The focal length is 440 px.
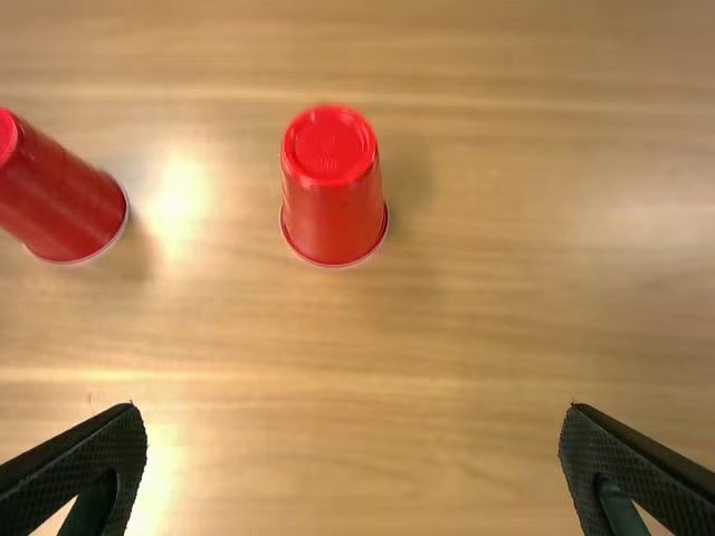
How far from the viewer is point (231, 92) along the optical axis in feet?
1.414

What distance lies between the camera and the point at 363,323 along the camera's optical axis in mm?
363

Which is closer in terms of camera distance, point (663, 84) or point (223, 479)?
point (223, 479)

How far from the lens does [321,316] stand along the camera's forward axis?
14.32 inches

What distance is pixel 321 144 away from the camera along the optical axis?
283 millimetres

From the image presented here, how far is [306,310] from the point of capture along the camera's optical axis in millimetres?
365

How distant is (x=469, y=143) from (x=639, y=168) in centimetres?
16.5

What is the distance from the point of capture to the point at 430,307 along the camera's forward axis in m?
0.368

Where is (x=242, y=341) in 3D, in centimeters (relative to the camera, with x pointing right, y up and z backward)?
(-8.8, -5.9, -35.6)

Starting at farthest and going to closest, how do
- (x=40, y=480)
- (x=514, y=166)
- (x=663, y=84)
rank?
(x=663, y=84) → (x=514, y=166) → (x=40, y=480)

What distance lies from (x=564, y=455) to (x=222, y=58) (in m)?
0.470

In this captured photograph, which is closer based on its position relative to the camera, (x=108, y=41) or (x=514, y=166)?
(x=514, y=166)

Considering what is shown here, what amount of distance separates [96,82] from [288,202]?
278 mm

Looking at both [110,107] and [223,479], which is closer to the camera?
[223,479]

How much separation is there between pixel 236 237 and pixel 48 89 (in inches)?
10.05

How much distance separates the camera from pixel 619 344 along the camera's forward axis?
1.182 feet

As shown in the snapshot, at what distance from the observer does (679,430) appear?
34.0 cm

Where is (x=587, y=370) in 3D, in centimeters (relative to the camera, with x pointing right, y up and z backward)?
(19.5, -8.3, -35.4)

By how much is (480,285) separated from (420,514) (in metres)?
0.187

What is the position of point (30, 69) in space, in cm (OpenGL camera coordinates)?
(-32.4, 20.4, -43.5)

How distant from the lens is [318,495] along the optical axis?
0.323 metres

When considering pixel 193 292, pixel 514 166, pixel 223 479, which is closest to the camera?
pixel 223 479

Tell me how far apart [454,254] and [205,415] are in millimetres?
246
